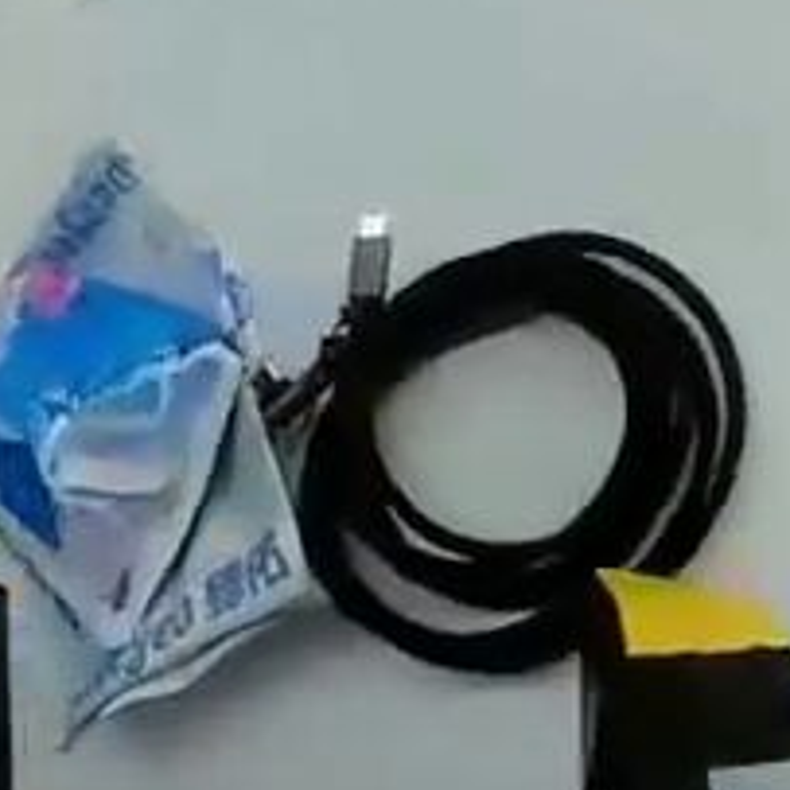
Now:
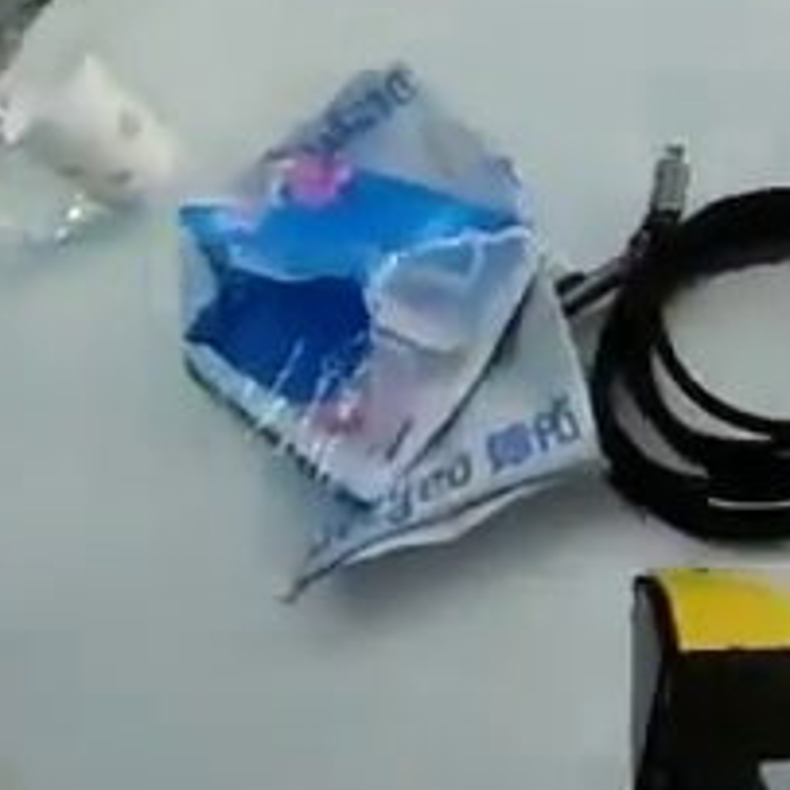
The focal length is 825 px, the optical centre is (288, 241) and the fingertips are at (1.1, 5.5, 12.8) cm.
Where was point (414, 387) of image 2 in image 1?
[126, 535]
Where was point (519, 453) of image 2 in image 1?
[234, 596]
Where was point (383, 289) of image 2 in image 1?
[58, 449]
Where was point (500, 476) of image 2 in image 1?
[218, 622]
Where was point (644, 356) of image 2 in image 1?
[361, 465]
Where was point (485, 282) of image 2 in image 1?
[182, 412]
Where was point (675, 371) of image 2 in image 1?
[388, 483]
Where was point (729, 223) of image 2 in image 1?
[446, 294]
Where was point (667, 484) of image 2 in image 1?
[389, 614]
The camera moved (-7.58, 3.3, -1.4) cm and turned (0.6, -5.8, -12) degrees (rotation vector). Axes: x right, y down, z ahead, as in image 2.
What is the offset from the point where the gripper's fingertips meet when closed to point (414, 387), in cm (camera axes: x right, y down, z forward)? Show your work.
Same point in image 1: (126, 535)
Lens distortion: large, but it mostly cancels out here
Corrected for the turn = (126, 535) rotated by (-0.6, 5.8, 12) degrees = (153, 508)
Disparity in x = 153 - 414 = -261 px
Pixels from centre = 153 - 288 = -135 px
Depth = (focal length * move right - pixels from centre * move ahead) / disparity = (825 * (-7.58) - (-135) * (-1.4)) / (-261) = (-6253.5 - 189) / (-261) = -6442.5 / (-261) = 24.7 cm
Right of the camera = (x - centre x) * depth / focal length = (414 - 288) * 24.7 / 825 = 3.8 cm
Down from the camera = (y - centre y) * depth / focal length = (387 - 241) * 24.7 / 825 = 4.4 cm
Offset = (right, down, depth) - fingertips = (3.8, 4.4, 24.7) - (1.1, 5.5, 12.8) = (2.7, -1.1, 11.9) cm
Between the fingers? no
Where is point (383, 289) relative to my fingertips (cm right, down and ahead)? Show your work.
Same point in image 1: (58, 449)
Lens distortion: small
Corrected for the turn = (58, 449) rotated by (-0.6, 5.8, 12) degrees = (107, 410)
Disparity in x = 107 - 383 = -276 px
Pixels from centre = 107 - 288 = -181 px
Depth = (focal length * move right - pixels from centre * move ahead) / disparity = (825 * (-7.58) - (-181) * (-1.4)) / (-276) = (-6253.5 - 253.4) / (-276) = -6506.9 / (-276) = 23.6 cm
Right of the camera = (x - centre x) * depth / focal length = (383 - 288) * 23.6 / 825 = 2.7 cm
Down from the camera = (y - centre y) * depth / focal length = (289 - 241) * 23.6 / 825 = 1.4 cm
Offset = (right, down, depth) - fingertips = (2.7, 1.4, 23.6) - (1.1, 5.5, 12.8) = (1.6, -4.1, 10.8) cm
Between the fingers? no
